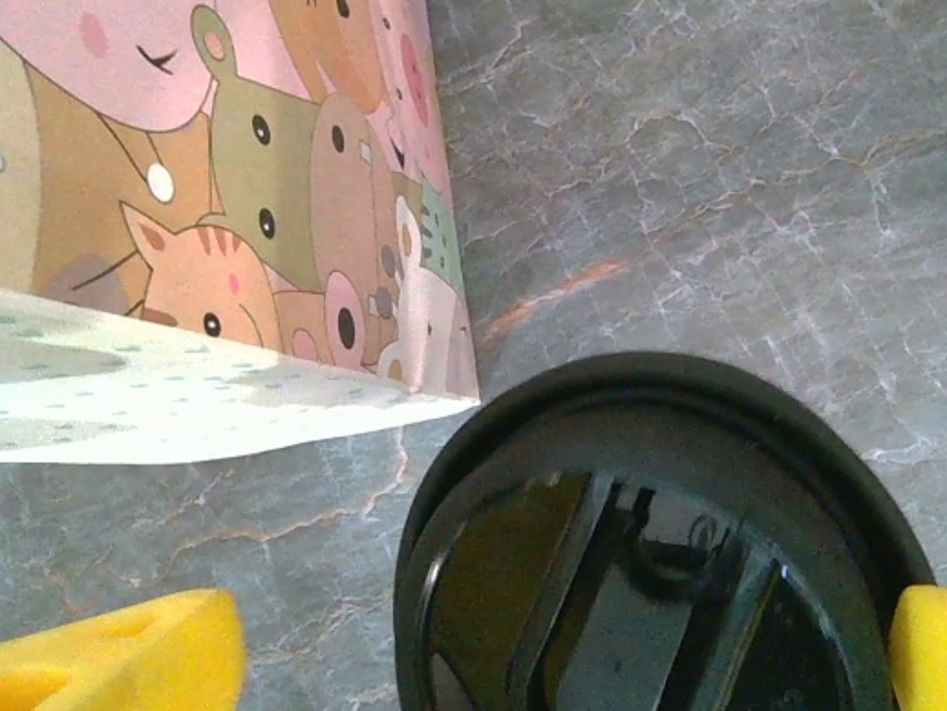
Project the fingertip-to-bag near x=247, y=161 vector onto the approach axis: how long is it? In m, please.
Approx. 0.059m
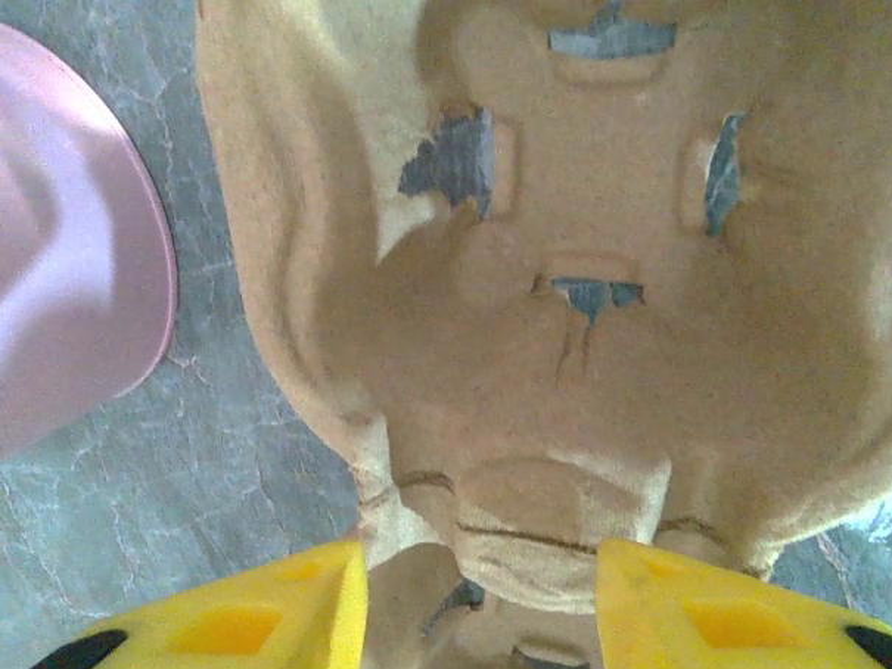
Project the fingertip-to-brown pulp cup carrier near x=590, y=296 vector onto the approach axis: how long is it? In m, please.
Approx. 0.043m
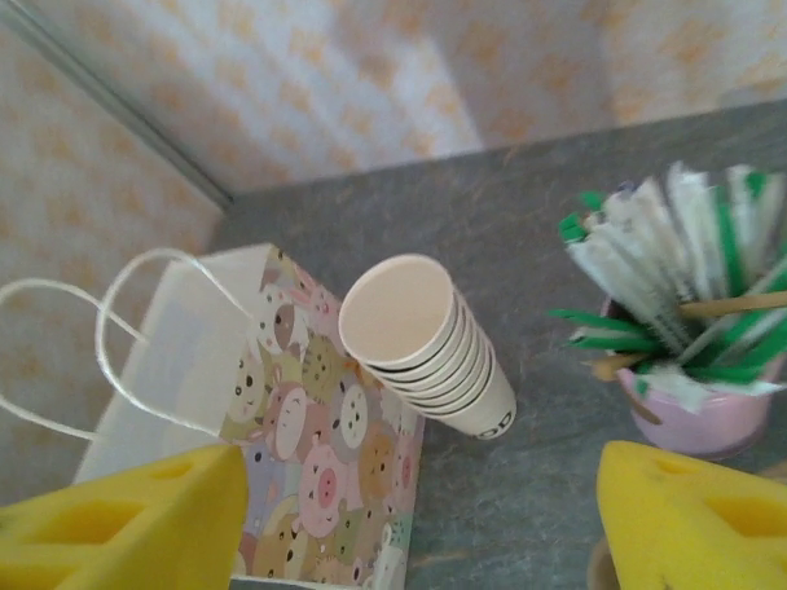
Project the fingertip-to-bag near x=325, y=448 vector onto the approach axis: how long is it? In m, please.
Approx. 0.213m
